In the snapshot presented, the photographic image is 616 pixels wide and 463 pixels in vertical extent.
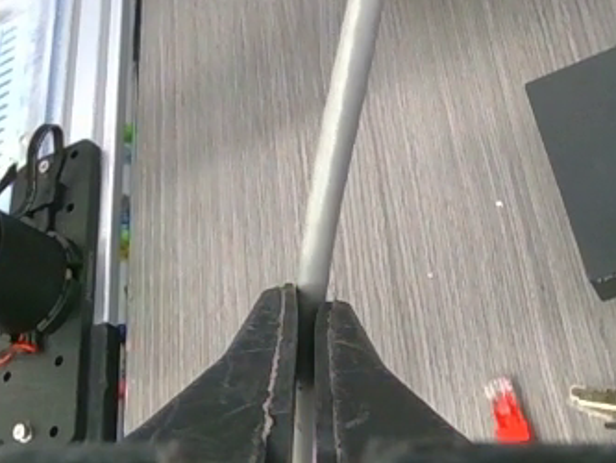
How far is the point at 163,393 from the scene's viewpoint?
1.384ft

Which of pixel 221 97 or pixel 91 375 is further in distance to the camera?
pixel 221 97

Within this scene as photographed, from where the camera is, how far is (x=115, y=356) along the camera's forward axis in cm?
44.9

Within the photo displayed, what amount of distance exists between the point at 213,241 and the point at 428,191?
0.127 meters

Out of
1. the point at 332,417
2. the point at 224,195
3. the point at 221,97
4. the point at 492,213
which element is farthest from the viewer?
the point at 221,97

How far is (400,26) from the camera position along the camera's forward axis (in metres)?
0.441

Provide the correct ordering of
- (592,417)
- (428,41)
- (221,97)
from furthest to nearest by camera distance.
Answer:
(221,97), (428,41), (592,417)

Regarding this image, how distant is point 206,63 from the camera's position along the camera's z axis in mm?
510

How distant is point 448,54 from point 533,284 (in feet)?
0.453

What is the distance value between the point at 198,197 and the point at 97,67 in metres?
0.156

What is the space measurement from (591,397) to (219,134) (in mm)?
266

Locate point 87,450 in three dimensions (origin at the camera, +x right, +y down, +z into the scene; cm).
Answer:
(-1.0, 1.0, 3.5)

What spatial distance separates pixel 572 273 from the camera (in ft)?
1.110

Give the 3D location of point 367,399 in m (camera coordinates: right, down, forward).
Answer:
(0.007, 0.019, 0.093)

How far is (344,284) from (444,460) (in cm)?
35.9

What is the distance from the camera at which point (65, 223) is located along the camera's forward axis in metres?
0.497

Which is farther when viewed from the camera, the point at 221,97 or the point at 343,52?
the point at 221,97

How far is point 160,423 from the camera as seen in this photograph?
8.8cm

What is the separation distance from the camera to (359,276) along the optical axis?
391 millimetres

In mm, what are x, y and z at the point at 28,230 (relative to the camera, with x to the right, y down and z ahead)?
(-155, -1, 448)

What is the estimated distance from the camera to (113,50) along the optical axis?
556 mm

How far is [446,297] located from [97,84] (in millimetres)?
309

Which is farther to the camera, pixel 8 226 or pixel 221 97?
pixel 221 97
